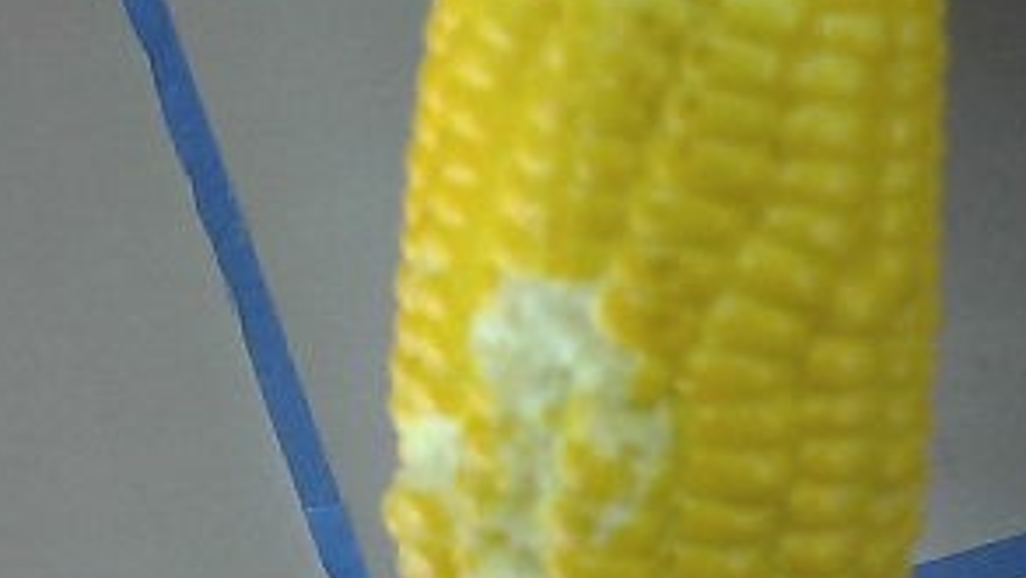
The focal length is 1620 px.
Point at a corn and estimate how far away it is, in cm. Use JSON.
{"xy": [670, 281], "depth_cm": 12.0}
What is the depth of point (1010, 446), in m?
0.364
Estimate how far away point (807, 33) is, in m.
0.117
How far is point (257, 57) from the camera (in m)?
0.386
